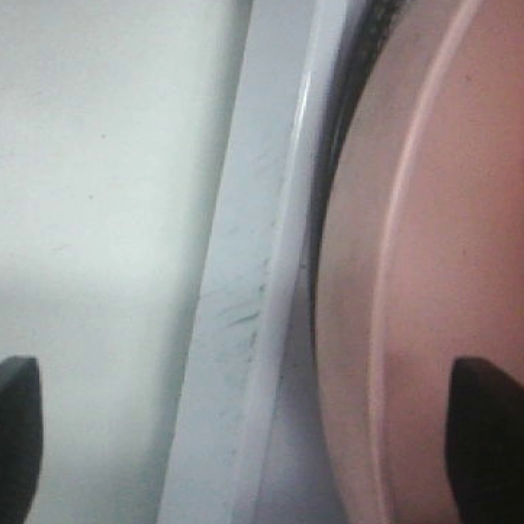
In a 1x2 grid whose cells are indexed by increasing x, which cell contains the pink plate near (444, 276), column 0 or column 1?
Column 1.
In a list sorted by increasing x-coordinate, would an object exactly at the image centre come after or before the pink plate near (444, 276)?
Before.
